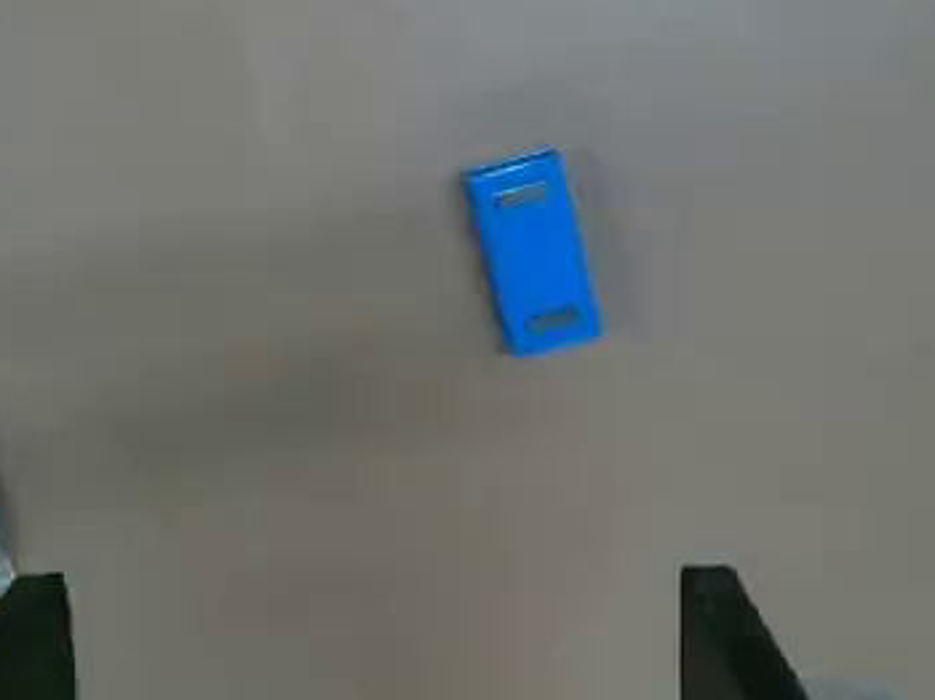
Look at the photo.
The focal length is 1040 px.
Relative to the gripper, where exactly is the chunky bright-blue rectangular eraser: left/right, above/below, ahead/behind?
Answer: Right: 5.0cm; up: 1.6cm; forward: 41.7cm
